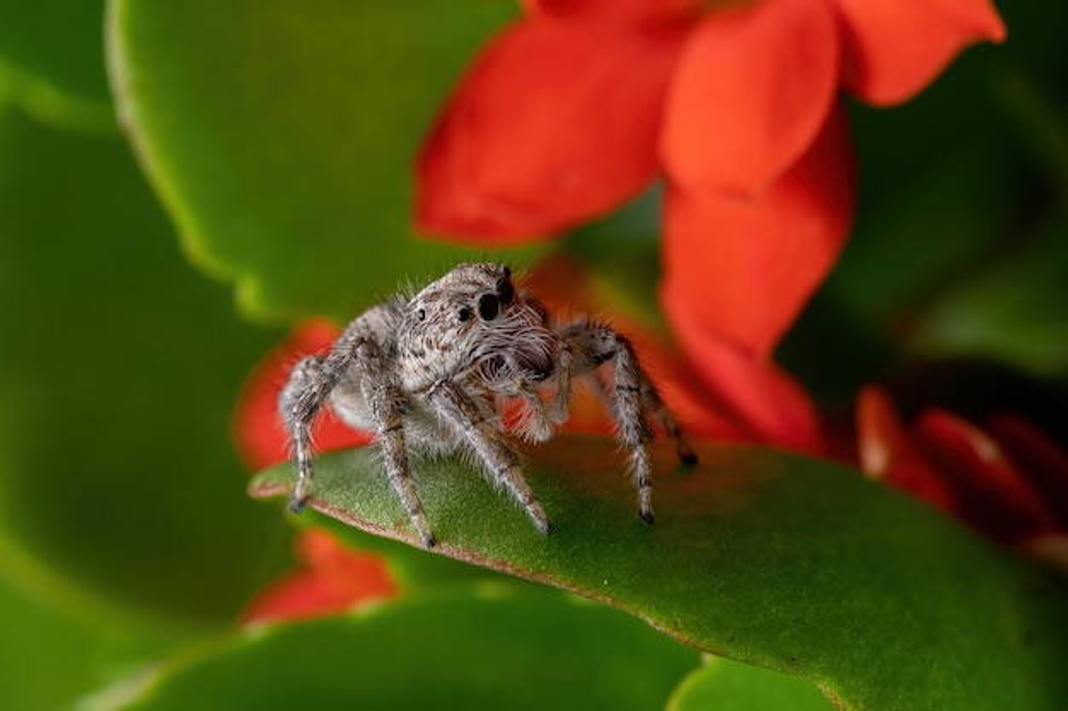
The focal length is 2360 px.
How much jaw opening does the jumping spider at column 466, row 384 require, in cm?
Approximately 1.2 centimetres
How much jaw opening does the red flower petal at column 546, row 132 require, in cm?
Approximately 0.7 centimetres
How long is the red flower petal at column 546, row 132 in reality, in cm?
Approximately 1.1 centimetres
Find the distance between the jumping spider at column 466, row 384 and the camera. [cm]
Approximately 7.5 centimetres
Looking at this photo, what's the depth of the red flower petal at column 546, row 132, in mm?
Approximately 82 millimetres
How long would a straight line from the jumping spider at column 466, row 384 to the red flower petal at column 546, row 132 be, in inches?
Approximately 0.4 inches
